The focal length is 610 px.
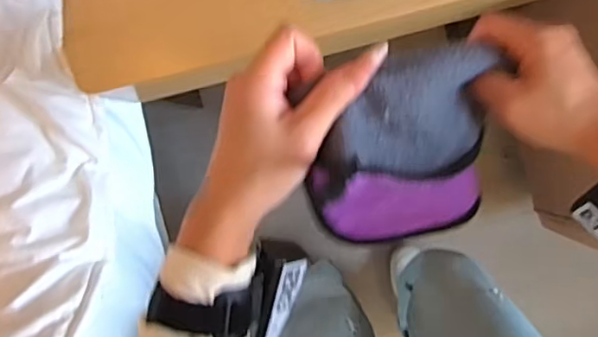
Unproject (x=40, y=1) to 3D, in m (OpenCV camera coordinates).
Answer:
(-0.231, -0.149, 0.546)

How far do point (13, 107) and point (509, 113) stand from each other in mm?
490

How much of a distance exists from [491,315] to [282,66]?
45.1 centimetres

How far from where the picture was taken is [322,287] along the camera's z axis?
78.3cm

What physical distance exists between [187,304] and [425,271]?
510mm

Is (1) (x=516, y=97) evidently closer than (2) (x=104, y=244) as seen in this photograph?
Yes

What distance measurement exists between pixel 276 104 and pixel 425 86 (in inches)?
3.70

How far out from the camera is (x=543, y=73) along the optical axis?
15.19 inches

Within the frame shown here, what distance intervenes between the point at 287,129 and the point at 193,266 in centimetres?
9.2

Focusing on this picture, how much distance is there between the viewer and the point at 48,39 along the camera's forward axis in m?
0.582

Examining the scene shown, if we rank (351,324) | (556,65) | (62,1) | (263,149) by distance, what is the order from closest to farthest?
(263,149), (556,65), (62,1), (351,324)

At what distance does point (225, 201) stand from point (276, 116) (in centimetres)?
5.5

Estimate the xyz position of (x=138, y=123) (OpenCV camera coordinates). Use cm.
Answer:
(-22.6, -6.4, 86.3)

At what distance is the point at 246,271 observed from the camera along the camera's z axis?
0.360 m

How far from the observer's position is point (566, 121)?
379 millimetres

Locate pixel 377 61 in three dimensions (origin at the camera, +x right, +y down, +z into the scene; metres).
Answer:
(0.044, -0.060, 0.344)

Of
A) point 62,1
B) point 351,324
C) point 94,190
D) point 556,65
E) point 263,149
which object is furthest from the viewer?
point 351,324

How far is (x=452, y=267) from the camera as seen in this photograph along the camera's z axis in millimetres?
752

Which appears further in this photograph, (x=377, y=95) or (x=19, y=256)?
(x=19, y=256)

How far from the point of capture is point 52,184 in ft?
2.106

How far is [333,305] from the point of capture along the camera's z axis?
759 mm

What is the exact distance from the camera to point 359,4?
608mm

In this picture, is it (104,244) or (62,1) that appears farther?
(104,244)
